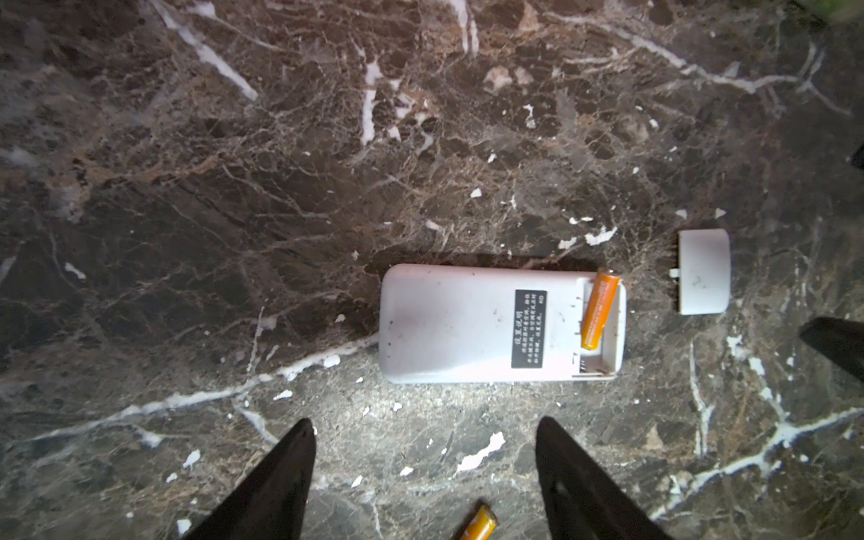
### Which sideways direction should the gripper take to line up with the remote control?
right

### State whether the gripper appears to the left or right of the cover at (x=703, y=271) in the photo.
left

